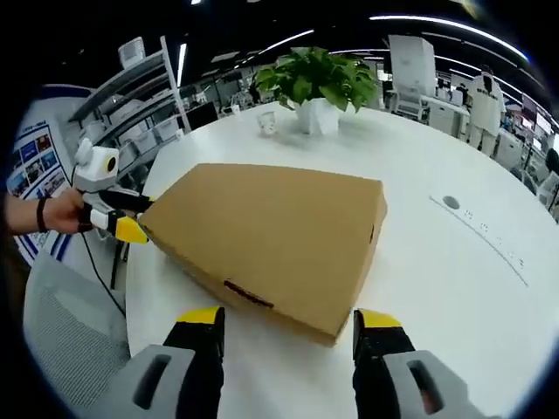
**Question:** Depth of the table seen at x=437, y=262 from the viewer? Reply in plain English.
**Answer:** Estimated at 18.4cm.

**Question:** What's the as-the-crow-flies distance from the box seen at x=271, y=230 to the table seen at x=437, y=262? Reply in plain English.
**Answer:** My estimate is 22.0cm.

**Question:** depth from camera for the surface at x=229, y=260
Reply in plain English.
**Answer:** The camera is 13.0cm from the surface at x=229, y=260.

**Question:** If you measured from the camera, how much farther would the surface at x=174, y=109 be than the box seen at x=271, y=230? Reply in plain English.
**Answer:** 322.2cm behind.

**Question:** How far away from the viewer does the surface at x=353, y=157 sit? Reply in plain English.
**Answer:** Its depth is about 40.4cm.

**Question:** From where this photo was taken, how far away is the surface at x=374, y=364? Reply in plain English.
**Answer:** About 5.0cm.

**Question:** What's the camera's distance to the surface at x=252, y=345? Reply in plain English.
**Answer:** The surface at x=252, y=345 sits about 16.1cm away.

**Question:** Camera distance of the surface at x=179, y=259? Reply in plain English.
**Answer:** It's about 16.0cm away.

